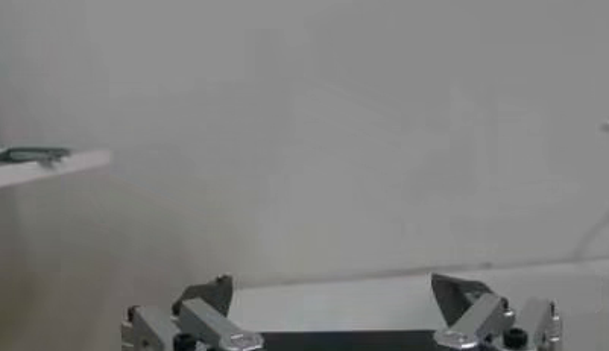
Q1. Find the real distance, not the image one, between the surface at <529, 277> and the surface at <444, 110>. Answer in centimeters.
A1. approx. 22.1cm

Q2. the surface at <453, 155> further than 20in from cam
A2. yes

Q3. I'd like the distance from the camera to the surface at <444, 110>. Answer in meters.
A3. approx. 0.625m

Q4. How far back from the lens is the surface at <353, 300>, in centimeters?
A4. approx. 58.5cm

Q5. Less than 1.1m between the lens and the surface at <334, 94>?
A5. yes

